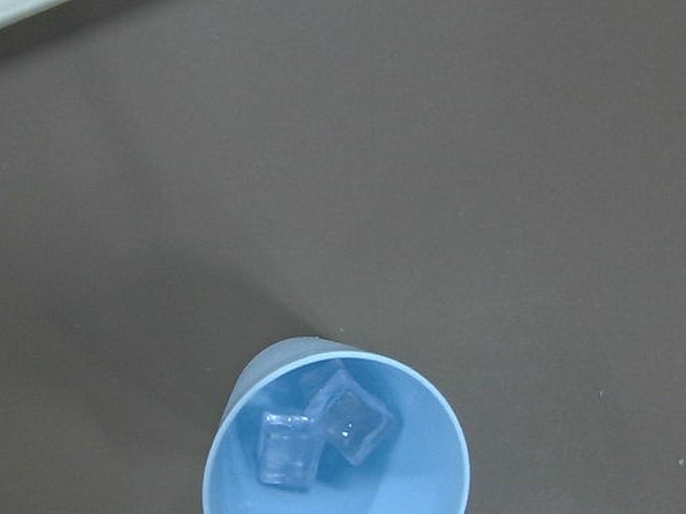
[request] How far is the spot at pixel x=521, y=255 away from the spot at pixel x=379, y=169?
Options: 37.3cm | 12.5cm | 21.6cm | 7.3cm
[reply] 7.3cm
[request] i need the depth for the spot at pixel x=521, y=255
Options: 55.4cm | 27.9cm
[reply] 27.9cm
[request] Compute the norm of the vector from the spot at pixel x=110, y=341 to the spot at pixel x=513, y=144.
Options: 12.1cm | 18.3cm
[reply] 18.3cm
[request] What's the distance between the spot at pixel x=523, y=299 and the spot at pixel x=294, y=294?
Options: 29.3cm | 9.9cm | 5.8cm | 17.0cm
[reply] 9.9cm
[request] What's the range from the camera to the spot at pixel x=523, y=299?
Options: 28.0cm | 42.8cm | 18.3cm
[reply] 28.0cm
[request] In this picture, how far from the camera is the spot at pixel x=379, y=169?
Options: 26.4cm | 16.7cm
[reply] 26.4cm
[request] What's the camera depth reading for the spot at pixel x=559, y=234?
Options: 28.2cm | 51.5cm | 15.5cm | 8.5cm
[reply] 28.2cm
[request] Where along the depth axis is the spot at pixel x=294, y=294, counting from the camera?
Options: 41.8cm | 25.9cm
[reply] 25.9cm
